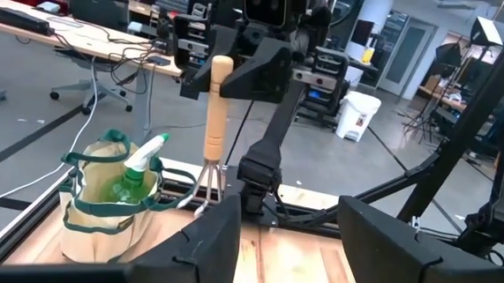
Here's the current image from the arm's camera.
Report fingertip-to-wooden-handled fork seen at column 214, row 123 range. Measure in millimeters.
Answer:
157 millimeters.
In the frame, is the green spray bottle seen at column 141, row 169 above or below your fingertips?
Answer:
The green spray bottle seen at column 141, row 169 appears above the fingertips in the frame.
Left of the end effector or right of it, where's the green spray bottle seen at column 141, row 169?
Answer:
It's left for the green spray bottle seen at column 141, row 169.
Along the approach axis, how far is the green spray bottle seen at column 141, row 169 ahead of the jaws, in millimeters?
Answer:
That'd be 345 millimeters.
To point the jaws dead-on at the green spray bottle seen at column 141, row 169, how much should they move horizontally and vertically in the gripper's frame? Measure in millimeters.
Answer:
Aligning the claw with the green spray bottle seen at column 141, row 169 in the end effector's frame takes 218 millimeters to the left and 120 millimeters down.
